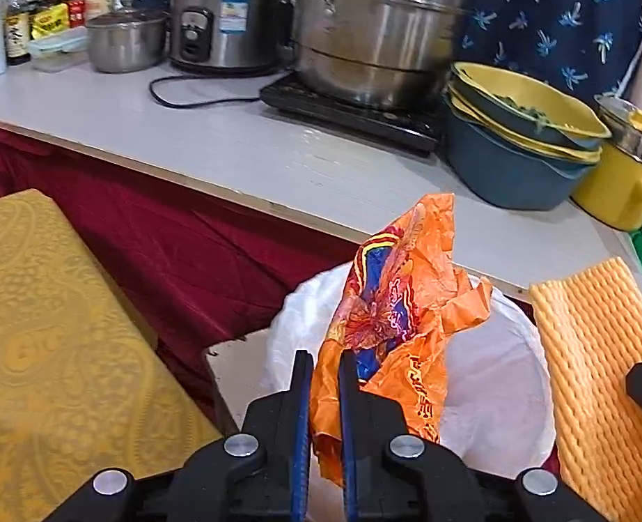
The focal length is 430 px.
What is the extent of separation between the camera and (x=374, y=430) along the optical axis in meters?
0.087

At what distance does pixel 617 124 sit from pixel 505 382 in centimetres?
41.1

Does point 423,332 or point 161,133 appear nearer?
point 423,332

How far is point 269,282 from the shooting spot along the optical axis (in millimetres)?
714

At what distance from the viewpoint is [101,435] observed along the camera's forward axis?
0.261 meters

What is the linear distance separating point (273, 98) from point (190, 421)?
482mm

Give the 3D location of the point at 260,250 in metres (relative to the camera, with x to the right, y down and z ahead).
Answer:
(-0.089, -0.015, 0.633)

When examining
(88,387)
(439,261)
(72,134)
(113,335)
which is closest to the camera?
(439,261)

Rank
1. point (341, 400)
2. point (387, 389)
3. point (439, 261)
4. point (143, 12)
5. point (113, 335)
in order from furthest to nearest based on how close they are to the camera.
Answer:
point (143, 12) → point (113, 335) → point (439, 261) → point (387, 389) → point (341, 400)

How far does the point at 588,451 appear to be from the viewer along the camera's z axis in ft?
0.511

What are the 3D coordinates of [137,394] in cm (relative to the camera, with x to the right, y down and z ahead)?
(-13.9, 10.2, 29.3)

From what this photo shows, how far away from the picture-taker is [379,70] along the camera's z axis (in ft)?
1.809

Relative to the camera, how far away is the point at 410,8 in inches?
18.97

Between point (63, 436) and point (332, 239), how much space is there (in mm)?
325

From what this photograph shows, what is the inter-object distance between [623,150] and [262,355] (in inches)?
24.12

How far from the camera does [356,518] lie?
6.5 centimetres

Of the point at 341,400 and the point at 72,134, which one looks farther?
the point at 72,134

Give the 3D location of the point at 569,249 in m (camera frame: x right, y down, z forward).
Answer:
(0.316, -0.013, 0.482)

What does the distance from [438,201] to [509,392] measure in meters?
0.292

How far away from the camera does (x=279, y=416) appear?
0.090m

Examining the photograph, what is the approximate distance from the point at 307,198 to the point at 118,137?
0.290 m

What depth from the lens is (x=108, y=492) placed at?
0.062 metres

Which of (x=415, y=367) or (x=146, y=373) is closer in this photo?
(x=415, y=367)
